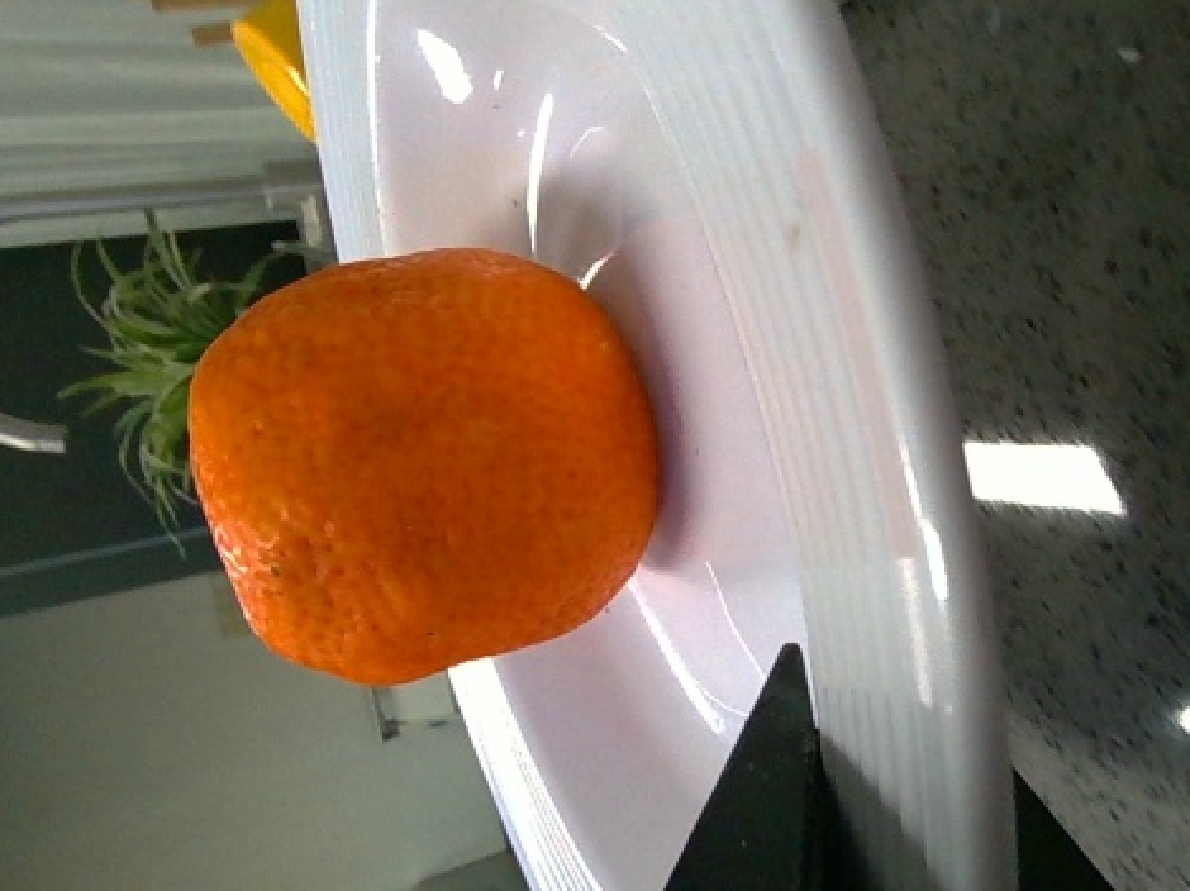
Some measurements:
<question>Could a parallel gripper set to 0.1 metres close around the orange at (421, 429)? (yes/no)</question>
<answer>yes</answer>
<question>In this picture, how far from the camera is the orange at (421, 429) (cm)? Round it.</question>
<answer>14 centimetres</answer>
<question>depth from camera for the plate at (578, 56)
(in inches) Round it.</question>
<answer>6 inches</answer>
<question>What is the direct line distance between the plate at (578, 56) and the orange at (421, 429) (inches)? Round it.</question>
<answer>2 inches</answer>
